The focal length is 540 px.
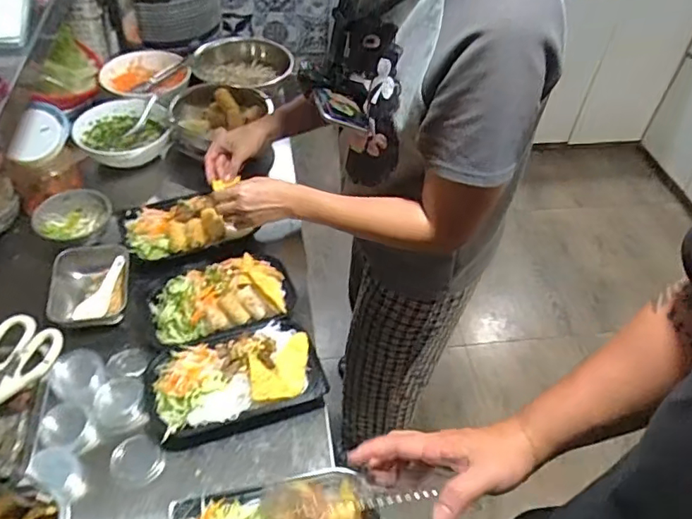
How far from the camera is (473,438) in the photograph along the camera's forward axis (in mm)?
507

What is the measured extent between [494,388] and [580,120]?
1450 mm

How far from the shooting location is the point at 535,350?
183.4 cm

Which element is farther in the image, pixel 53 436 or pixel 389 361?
pixel 389 361

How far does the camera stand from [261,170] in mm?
1110

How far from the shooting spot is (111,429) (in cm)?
70.7

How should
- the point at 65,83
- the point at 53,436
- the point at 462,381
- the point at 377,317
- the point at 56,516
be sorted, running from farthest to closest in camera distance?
the point at 462,381 → the point at 65,83 → the point at 377,317 → the point at 53,436 → the point at 56,516

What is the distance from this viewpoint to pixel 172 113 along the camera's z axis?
1.068m

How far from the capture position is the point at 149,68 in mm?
1216

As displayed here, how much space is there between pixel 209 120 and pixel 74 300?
1.421 feet

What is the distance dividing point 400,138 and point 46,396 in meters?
0.566

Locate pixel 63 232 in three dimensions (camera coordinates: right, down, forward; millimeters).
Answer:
(-448, -43, 866)

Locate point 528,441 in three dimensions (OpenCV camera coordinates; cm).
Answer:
(16.3, 16.2, 48.5)

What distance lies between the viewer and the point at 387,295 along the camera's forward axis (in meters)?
0.967

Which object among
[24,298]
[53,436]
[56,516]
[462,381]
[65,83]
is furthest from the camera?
[462,381]

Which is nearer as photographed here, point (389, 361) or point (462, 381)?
point (389, 361)

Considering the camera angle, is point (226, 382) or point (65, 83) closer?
point (226, 382)

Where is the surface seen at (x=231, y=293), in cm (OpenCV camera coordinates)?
(-16.6, 4.9, 78.5)

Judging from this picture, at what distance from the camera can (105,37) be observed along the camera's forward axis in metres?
1.317

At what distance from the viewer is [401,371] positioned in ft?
3.676

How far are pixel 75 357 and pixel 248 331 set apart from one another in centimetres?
23.0

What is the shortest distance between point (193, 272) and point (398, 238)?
1.028 ft

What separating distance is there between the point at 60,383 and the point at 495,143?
2.013 feet
